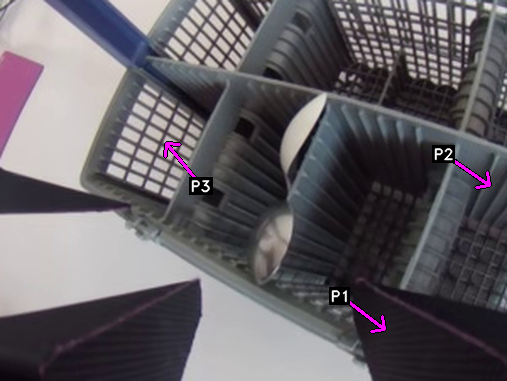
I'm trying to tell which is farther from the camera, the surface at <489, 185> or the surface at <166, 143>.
The surface at <166, 143>.
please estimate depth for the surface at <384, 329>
8.7 cm.
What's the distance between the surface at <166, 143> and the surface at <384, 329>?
18.3 cm.
